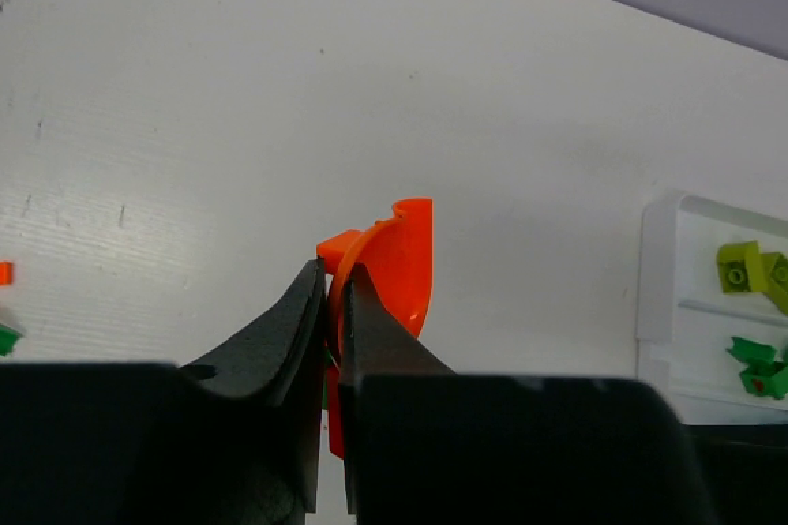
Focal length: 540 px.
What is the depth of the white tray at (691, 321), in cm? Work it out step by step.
Actual span ≈ 20.3 cm
Edge pixels: (716, 202), (716, 423)
Apparent span = 423 - 202 = 221 px
Distance = focal length × actual span / apparent span = 540 × 20.3 / 221 = 49.6 cm
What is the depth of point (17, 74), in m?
0.39
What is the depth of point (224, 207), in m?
0.41
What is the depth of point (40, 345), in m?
0.36
